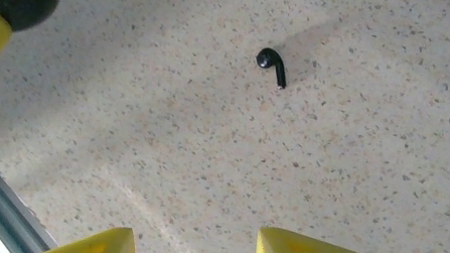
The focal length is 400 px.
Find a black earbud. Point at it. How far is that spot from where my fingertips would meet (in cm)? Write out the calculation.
Where the fingertips would meet: pixel (194, 246), depth ≈ 9.3 cm
Black earbud: pixel (269, 57), depth ≈ 29.0 cm
Ahead = object depth - fingertip depth = 29.0 - 9.3 = 19.7 cm
Right of the fingertips ≈ 5.8 cm
Down from the fingertips ≈ -6.5 cm
Total distance = √(ahead² + right² + down²) = √(19.7² + 5.8² + (-6.5)²) = 21.5 cm
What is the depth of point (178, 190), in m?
0.31
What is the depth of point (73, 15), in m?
0.37
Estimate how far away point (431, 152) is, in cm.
25.5
